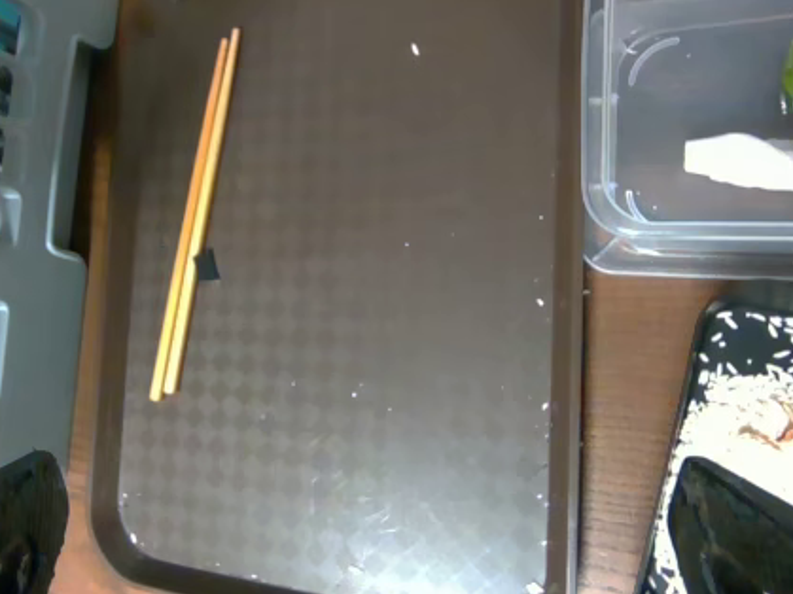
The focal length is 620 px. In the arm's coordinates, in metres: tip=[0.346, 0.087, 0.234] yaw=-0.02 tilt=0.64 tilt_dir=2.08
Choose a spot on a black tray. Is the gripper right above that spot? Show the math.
Black tray: at (337, 492)
Going straight down, the gripper lands at: (526, 404)
Gap right in the picture ~ -0.105 m
Gap up in the picture ~ -0.052 m
Picture right, in the arm's axes = (cos(yaw), sin(yaw)) = (cos(-0.02), sin(-0.02)) = (1.000, -0.020)
Picture up, in the arm's axes = (-sin(yaw), cos(yaw)) = (0.020, 1.000)
Move = gap right * picture right + gap up * picture up = -0.105 * (1.000, -0.020) + (-0.052) * (0.020, 1.000) = (-0.106, -0.050) m
New position = tip + move = (0.346, 0.087) + (-0.106, -0.050) = (0.240, 0.037) m
Distance to move = sqrt((-0.106)**2 + (-0.050)**2) = 0.117 m
Lined up (within 0.02 m)? 0.117 >= 0.02, so no
